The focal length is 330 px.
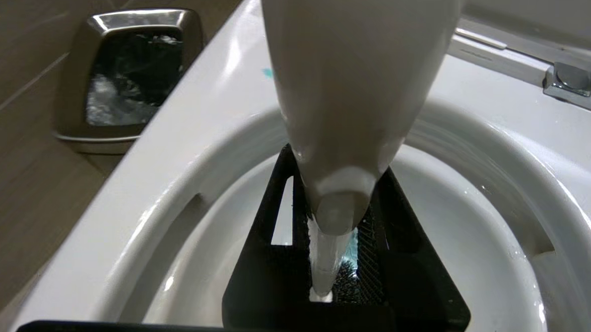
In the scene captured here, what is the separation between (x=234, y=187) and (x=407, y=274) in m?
0.229

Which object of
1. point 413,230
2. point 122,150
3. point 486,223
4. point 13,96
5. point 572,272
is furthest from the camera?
point 13,96

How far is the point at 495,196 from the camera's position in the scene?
0.265m

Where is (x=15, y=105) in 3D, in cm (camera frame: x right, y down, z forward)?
(-38.9, -8.3, 44.9)

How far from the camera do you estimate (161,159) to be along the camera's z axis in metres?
0.231

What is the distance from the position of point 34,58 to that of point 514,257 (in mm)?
608

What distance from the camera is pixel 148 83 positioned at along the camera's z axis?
50.2 centimetres

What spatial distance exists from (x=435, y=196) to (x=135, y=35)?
0.464m

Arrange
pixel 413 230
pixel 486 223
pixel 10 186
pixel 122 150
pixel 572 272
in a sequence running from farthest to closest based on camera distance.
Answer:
pixel 10 186 > pixel 122 150 > pixel 486 223 > pixel 572 272 > pixel 413 230

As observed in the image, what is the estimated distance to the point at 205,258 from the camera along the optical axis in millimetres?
280

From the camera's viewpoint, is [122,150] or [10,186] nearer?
[122,150]

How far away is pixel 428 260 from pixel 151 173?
200 mm

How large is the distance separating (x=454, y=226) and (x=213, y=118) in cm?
23.7

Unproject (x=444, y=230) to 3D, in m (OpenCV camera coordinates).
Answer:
(0.144, 0.062, 0.313)

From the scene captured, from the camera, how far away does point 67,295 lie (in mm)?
191

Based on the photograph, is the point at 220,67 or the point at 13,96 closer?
the point at 220,67

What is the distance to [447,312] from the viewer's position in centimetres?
6.6

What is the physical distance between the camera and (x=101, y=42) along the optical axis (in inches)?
17.96

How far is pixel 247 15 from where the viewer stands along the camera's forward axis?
0.287m

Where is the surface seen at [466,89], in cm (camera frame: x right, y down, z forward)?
(13.3, -6.0, 25.0)

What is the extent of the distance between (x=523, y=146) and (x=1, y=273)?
0.762m

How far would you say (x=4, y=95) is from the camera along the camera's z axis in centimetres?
43.2

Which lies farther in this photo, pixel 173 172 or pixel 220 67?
pixel 220 67
